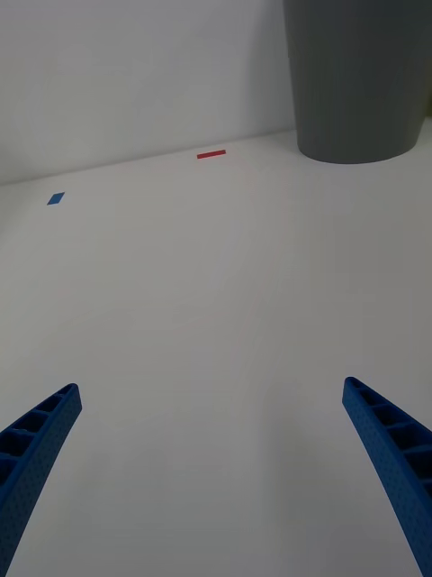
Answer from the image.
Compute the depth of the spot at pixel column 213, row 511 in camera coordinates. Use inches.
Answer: 6.9
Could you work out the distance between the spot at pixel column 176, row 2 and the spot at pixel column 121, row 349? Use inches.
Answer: 18.5
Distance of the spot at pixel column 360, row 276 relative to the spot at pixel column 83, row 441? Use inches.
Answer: 9.3
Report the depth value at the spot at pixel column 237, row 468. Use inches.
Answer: 7.4
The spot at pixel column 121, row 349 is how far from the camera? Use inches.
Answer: 10.6
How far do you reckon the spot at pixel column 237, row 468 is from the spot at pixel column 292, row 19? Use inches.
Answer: 18.0
